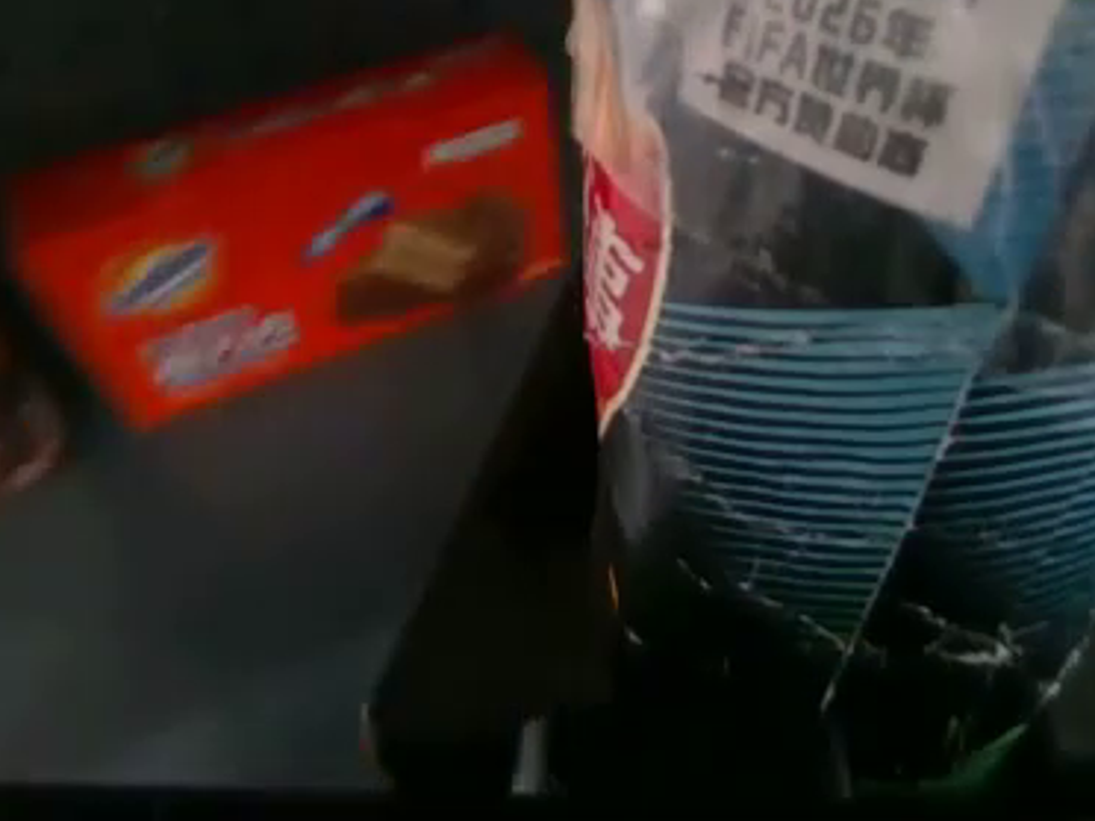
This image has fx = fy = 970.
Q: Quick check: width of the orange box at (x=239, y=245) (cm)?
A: 10.2 cm
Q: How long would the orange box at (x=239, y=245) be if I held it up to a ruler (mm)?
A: 179 mm
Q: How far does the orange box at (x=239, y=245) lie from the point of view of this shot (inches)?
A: 12.9 in
